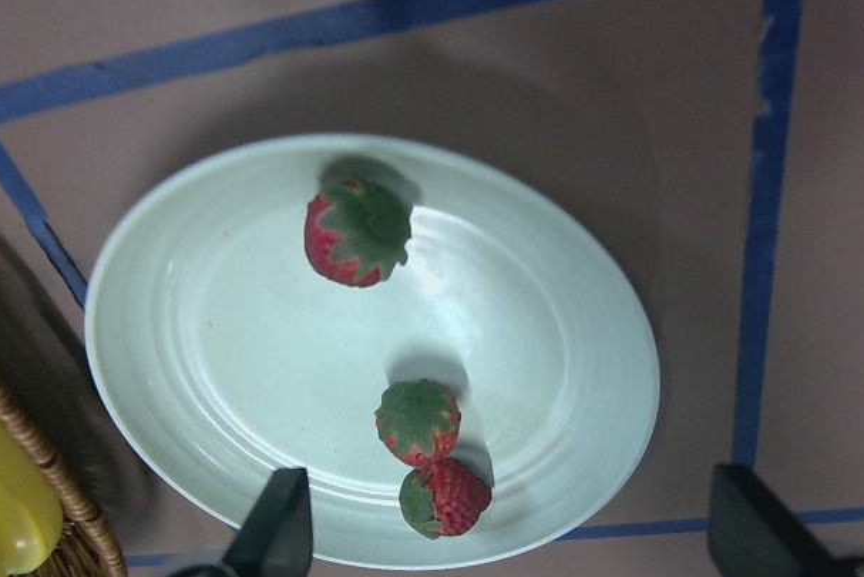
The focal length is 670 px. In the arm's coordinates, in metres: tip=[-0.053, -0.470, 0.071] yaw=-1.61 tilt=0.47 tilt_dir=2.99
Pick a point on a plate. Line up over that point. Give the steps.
Plate: at (239, 365)
Where the gripper would land: (512, 286)
Gap right in the image ≈ -0.101 m
Gap up in the image ≈ -0.041 m
Image right, in the arm's axes = (cos(yaw), sin(yaw)) = (cos(-1.61), sin(-1.61)) = (-0.039, -0.999)
Image up, in the arm's axes = (-sin(yaw), cos(yaw)) = (0.999, -0.039)
Move = gap right * image right + gap up * image up = -0.101 * (-0.039, -0.999) + (-0.041) * (0.999, -0.039) = (-0.037, 0.102) m
Goal = tip + move = (-0.053, -0.470) + (-0.037, 0.102) = (-0.090, -0.368) m
Length of the move = sqrt((-0.037)^2 + 0.102^2) = 0.109 m
Lined up before moving (within 0.02 m)? 0.109 >= 0.02, so no
